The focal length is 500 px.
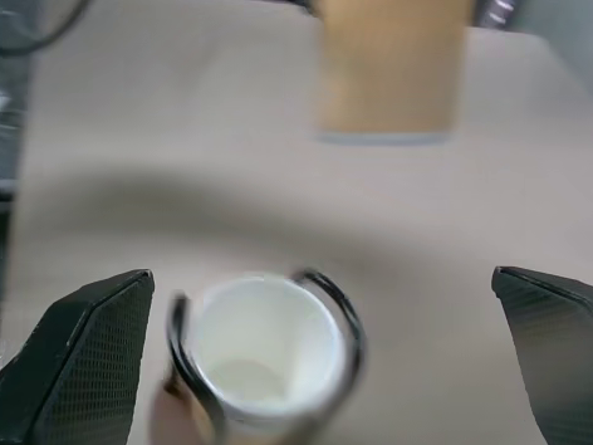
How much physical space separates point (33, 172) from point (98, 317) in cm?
39.3

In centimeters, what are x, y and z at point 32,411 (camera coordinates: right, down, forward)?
(-3.1, 2.2, 5.6)

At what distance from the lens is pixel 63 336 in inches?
2.67

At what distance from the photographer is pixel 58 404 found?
0.060m

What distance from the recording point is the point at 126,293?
0.281 feet

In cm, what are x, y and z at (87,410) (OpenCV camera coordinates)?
(-2.9, 2.6, 6.8)

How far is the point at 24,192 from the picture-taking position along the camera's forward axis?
396mm

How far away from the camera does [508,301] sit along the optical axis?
0.099 metres

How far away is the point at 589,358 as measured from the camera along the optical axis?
74 millimetres

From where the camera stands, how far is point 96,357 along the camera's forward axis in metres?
0.071

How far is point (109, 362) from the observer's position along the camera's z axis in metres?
0.077

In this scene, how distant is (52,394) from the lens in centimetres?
5.9

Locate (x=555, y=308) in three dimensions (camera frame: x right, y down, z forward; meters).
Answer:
(0.043, 0.014, 0.083)
